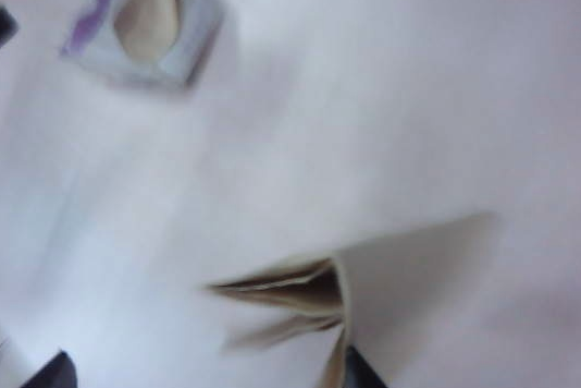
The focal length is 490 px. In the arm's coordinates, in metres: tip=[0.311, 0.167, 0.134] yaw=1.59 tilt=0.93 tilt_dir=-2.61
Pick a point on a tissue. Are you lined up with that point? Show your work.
Tissue: pixel (341, 289)
Going straight down, the gripper lands at: (393, 326)
Gap right in the image ≈ -0.019 m
Gap up in the image ≈ 0.013 m
Image right, in the arm's axes = (cos(yaw), sin(yaw)) = (cos(1.59), sin(1.59)) = (-0.019, 1.000)
Image up, in the arm's axes = (-sin(yaw), cos(yaw)) = (-1.000, -0.019)
Move = gap right × image right + gap up × image up = -0.019 × (-0.019, 1.000) + 0.013 × (-1.000, -0.019) = (-0.013, -0.019) m
Target = tip + move = (0.311, 0.167) + (-0.013, -0.019) = (0.298, 0.148) m
Length of the move = √((-0.013)² + (-0.019)²) = 0.023 m
Lined up (within 0.02 m)? 0.023 ≥ 0.02, so no
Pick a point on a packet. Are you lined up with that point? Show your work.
Packet: pixel (146, 29)
Going straight down, the gripper lands at: (393, 326)
Gap right in the image ≈ -0.108 m
Gap up in the image ≈ 0.134 m
Image right, in the arm's axes = (cos(yaw), sin(yaw)) = (cos(1.59), sin(1.59)) = (-0.019, 1.000)
Image up, in the arm's axes = (-sin(yaw), cos(yaw)) = (-1.000, -0.019)
Move = gap right × image right + gap up × image up = -0.108 × (-0.019, 1.000) + 0.134 × (-1.000, -0.019) = (-0.132, -0.111) m
Target = tip + move = (0.311, 0.167) + (-0.132, -0.111) = (0.179, 0.056) m
Length of the move = √((-0.132)² + (-0.111)²) = 0.172 m
Lined up (within 0.02 m)? 0.172 ≥ 0.02, so no
